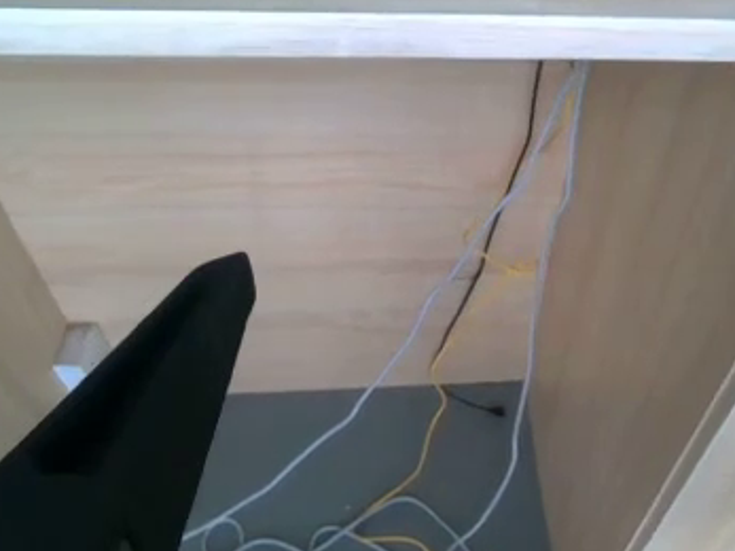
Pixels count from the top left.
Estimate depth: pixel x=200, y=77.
85.4 cm.

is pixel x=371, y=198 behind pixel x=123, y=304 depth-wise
No.

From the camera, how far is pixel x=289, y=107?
87.5 cm.

